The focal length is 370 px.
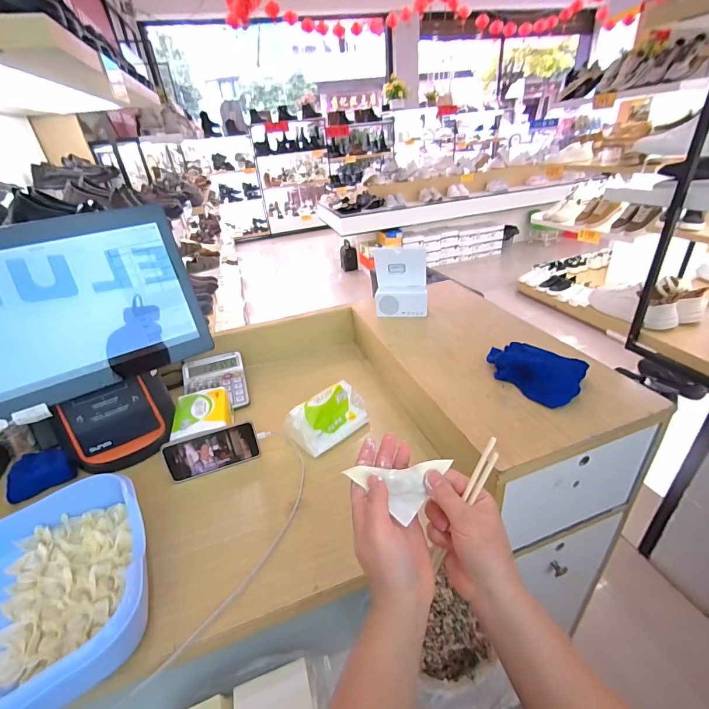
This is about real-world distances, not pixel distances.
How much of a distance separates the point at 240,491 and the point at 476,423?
386 millimetres

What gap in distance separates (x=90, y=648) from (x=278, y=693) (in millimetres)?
209

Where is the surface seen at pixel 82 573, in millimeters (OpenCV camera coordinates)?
(-339, 272, 459)

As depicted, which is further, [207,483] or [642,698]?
[642,698]

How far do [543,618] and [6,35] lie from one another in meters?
1.071

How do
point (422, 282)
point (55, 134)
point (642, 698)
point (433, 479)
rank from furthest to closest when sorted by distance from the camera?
1. point (55, 134)
2. point (642, 698)
3. point (422, 282)
4. point (433, 479)

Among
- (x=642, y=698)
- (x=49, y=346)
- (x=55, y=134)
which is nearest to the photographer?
(x=49, y=346)

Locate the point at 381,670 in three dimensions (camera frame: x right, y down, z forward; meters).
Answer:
(0.020, 0.240, 0.281)

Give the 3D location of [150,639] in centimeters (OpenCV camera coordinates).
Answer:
(-23.6, 32.9, 42.6)

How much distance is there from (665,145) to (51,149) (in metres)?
2.181

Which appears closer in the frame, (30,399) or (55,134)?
(30,399)

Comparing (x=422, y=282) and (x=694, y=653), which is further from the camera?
(x=694, y=653)

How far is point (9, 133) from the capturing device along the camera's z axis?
125.5 centimetres

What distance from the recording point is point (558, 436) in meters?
0.492

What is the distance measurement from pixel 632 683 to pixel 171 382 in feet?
4.851

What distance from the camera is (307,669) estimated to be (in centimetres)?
43.5

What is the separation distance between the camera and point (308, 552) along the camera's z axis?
494 mm

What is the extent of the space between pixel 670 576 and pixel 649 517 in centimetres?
18.4

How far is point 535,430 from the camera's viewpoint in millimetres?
506

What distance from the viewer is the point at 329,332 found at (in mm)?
936

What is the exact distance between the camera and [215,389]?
0.707 metres

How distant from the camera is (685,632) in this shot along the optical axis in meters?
1.074

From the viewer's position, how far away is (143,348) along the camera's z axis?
1.972ft
